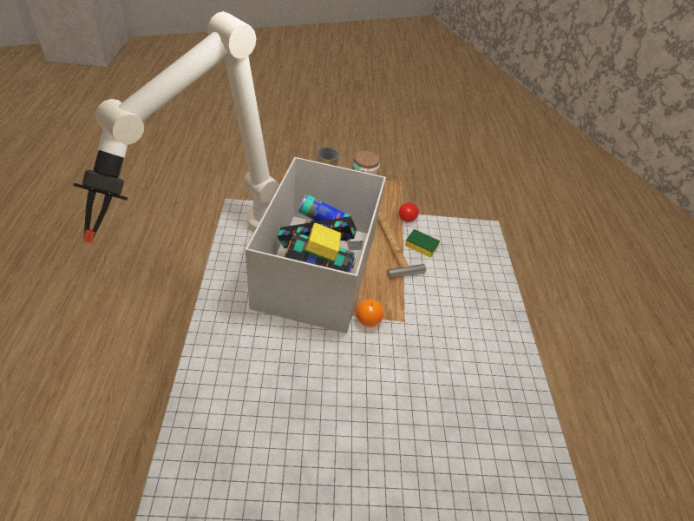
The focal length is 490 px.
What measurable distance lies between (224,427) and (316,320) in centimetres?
33.4

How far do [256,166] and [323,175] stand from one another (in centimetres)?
19.7

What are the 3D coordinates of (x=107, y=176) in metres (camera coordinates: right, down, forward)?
(-0.512, -0.179, 1.056)

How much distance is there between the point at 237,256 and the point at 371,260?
385mm

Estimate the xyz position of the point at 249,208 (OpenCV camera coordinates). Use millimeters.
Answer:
(-304, -161, 1542)

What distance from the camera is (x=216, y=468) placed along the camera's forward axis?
3.273 ft

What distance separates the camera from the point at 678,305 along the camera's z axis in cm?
228.1

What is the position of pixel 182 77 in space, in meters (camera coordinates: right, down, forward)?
(-0.343, -0.381, 1.033)

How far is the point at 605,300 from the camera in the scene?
2253 millimetres

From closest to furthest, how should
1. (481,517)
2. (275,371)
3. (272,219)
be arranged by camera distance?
1. (481,517)
2. (275,371)
3. (272,219)

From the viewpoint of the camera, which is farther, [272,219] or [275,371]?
[272,219]

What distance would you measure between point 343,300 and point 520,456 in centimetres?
51.8

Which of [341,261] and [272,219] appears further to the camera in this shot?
[272,219]

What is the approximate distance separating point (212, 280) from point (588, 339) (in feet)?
5.24

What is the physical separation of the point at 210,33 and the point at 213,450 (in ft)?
2.84

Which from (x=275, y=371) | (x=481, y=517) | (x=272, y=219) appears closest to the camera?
(x=481, y=517)

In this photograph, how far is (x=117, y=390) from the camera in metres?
1.72

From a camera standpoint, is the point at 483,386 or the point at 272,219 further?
the point at 272,219

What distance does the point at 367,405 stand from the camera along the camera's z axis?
112.5 cm

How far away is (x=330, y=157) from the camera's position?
164.1 centimetres

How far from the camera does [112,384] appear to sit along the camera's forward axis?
1.74m

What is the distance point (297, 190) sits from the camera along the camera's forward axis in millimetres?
1456

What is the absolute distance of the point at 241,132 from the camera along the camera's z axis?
4.012ft
